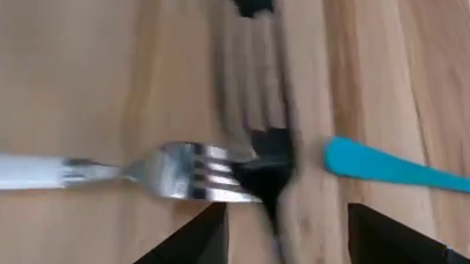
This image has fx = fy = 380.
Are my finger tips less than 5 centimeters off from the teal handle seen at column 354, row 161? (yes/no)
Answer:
no
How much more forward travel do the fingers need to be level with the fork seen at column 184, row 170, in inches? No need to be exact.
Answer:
Around 2 inches to go.
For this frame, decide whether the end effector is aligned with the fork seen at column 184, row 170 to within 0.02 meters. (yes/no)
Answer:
no
